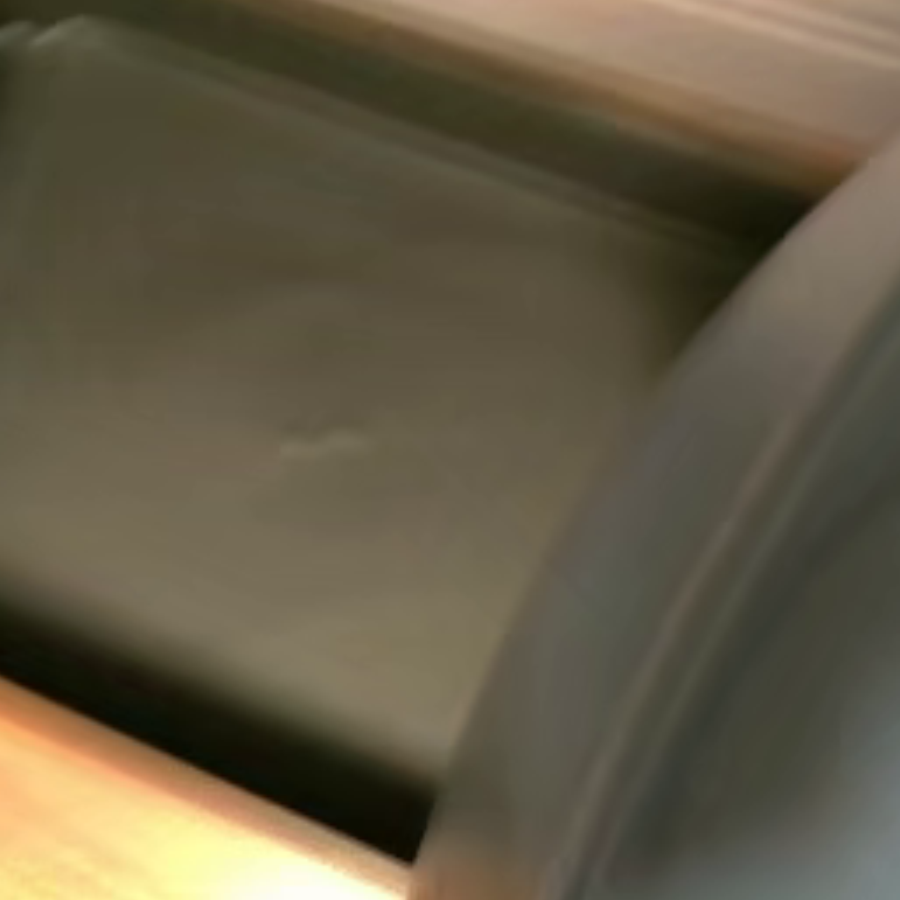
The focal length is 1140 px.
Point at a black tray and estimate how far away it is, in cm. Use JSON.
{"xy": [253, 418], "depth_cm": 31.8}
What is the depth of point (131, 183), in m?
0.32
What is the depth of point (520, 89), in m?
0.30
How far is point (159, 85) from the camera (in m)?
0.32
